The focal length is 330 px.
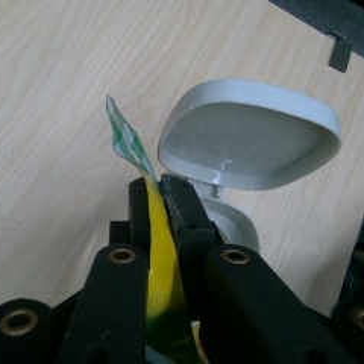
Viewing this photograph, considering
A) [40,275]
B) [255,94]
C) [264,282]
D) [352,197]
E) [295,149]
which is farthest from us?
[352,197]

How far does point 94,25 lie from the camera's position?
330 millimetres

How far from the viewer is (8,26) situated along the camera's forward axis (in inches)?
11.79

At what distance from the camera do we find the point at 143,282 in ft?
0.207

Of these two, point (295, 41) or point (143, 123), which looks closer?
point (143, 123)

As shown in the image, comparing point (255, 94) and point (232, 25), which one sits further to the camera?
point (232, 25)

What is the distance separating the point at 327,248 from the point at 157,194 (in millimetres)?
274

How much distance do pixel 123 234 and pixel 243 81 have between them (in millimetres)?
79

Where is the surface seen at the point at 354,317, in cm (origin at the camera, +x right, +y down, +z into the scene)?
(2.9, 2.3, 6.2)

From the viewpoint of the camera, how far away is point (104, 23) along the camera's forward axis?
334mm

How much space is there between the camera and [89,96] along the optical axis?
30.5 centimetres

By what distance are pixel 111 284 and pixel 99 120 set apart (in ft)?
0.850

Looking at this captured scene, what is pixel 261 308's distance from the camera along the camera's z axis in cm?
5.9

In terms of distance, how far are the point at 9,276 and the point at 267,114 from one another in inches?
8.61

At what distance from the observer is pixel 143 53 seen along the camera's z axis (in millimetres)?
337

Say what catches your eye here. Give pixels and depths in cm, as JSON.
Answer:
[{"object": "smooth grey rounded container", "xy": [251, 137], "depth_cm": 16.4}]

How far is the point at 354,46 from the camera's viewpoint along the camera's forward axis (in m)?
1.384

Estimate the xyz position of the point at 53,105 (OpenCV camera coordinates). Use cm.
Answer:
(-11.9, -7.1, 29.1)
